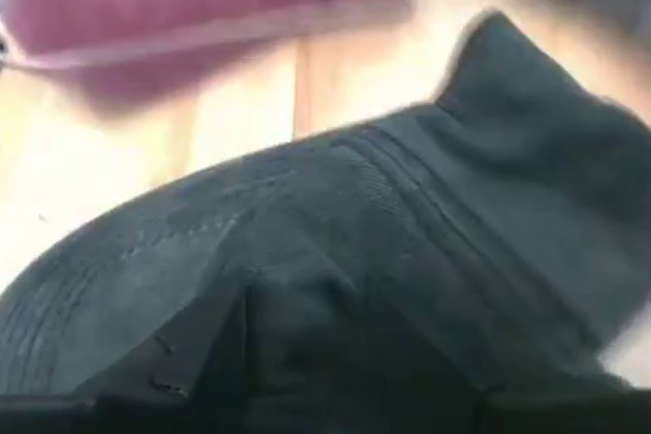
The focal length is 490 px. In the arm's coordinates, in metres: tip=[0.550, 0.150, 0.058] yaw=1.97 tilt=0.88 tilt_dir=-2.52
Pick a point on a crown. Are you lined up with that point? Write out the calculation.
Crown: at (297, 259)
Where the gripper would land, going straight down: (342, 352)
Offset right in the image: about -0.010 m
Offset up in the image: about 0.027 m
Image right, in the arm's axes = (cos(yaw), sin(yaw)) = (cos(1.97), sin(1.97)) = (-0.389, 0.921)
Image up, in the arm's axes = (-sin(yaw), cos(yaw)) = (-0.921, -0.389)
Move = offset right * image right + offset up * image up = -0.010 * (-0.389, 0.921) + 0.027 * (-0.921, -0.389) = (-0.021, -0.020) m
Goal = tip + move = (0.550, 0.150) + (-0.021, -0.020) = (0.529, 0.130) m
Distance to move = sqrt((-0.021)^2 + (-0.020)^2) = 0.029 m
Lined up (within 0.02 m)? 0.029 >= 0.02, so no
